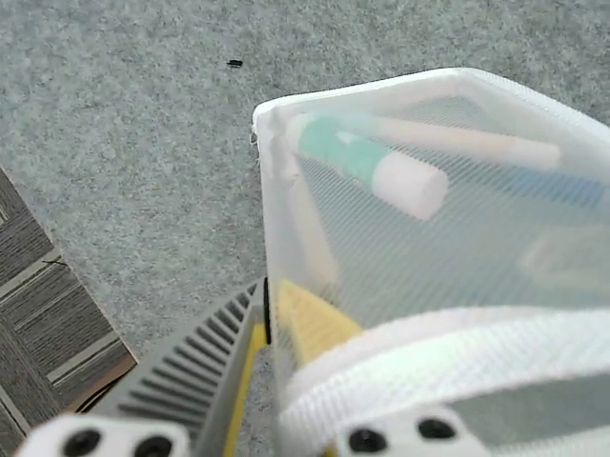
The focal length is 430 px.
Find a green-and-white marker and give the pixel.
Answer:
[372,167]

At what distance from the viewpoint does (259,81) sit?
237mm

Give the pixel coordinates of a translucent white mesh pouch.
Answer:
[429, 258]

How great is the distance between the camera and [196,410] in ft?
0.226

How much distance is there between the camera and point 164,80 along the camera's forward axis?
0.239m

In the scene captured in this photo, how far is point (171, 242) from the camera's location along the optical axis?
0.253 metres

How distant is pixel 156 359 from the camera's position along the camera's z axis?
78 mm

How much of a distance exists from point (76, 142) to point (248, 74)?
0.104 m

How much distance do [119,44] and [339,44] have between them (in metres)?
0.119

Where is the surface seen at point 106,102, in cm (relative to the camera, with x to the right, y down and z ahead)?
(-10.4, -6.7, 24.2)

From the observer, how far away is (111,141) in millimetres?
245

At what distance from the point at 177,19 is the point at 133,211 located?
0.355 ft

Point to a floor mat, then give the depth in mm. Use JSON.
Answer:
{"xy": [43, 287], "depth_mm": 1133}

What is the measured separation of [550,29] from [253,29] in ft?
0.513

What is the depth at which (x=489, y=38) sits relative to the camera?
229mm

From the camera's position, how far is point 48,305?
1.140m

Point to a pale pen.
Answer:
(477, 142)

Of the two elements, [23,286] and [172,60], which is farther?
[23,286]

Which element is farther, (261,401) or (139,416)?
(261,401)

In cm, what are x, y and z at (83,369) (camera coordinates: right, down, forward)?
(-56.1, 39.0, 116.1)
